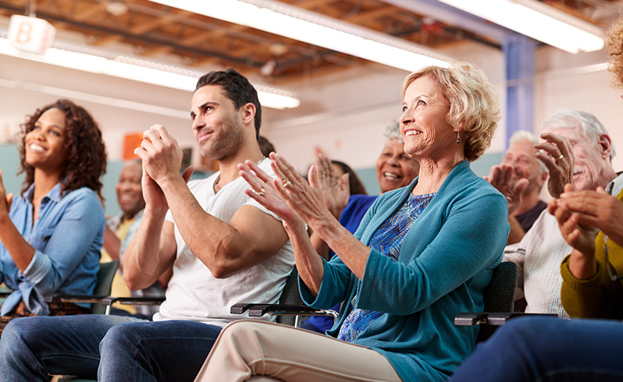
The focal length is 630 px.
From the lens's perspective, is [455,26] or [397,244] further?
[455,26]

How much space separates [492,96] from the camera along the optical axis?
6.05 ft

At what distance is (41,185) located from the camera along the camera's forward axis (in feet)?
9.32

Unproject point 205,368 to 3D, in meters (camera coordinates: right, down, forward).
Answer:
(-0.23, 0.39, 1.39)

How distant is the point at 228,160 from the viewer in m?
2.28

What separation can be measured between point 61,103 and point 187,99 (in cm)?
738

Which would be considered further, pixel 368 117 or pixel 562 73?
pixel 368 117

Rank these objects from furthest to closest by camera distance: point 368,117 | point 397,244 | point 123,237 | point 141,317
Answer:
point 368,117
point 123,237
point 141,317
point 397,244

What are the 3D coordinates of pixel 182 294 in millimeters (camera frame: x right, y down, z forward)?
(-427, 343, 2076)

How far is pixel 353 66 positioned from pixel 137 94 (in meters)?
3.34

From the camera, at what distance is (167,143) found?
2.00 meters

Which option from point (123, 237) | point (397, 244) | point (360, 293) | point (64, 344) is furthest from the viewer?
point (123, 237)

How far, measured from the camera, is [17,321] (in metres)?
2.06

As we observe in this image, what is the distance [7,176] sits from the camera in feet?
20.1

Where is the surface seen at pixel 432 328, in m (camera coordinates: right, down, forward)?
(0.29, 0.34, 1.53)

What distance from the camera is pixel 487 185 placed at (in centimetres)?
168

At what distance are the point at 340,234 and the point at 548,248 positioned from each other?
103cm

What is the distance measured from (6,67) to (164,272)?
23.7 ft

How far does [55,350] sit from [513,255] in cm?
162

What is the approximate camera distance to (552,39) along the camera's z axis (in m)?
5.62

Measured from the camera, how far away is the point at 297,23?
525 centimetres

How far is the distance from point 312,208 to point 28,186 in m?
1.99

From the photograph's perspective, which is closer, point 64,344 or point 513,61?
point 64,344
